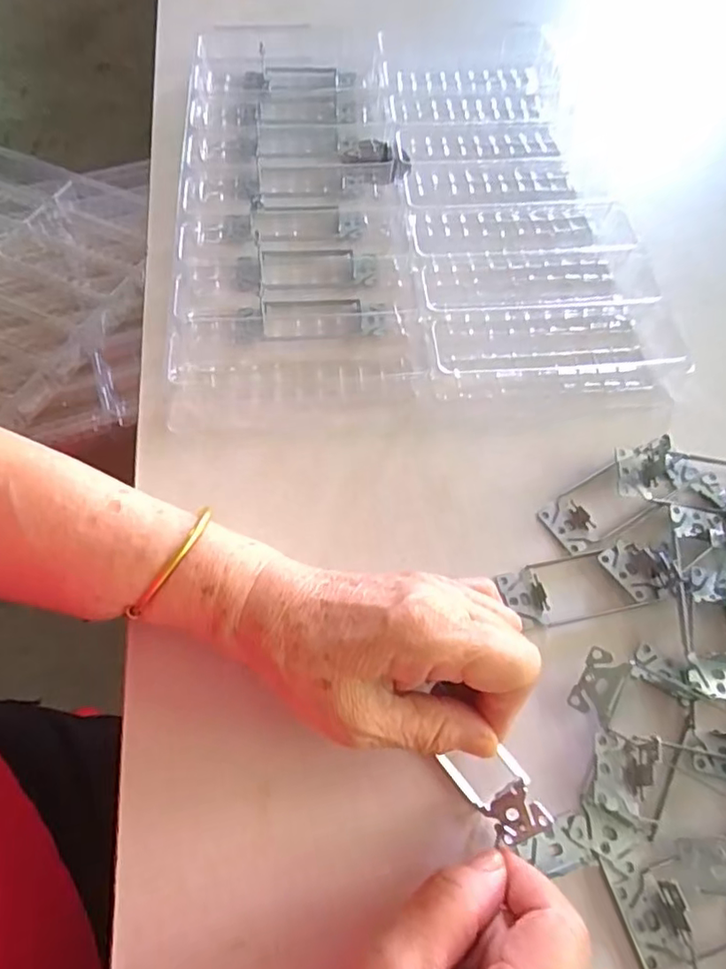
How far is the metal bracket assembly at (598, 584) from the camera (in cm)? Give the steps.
Opposite edges: (507, 604), (671, 560)
Real size: about 9.4 cm
Apparent size = sqrt((671 - 507)^2 + (604 - 560)^2) = 170 px
Focal length: about 580 px
Distance from the camera = focal length * real size / apparent size = 580 * 9.4 / 170 = 32.1 cm
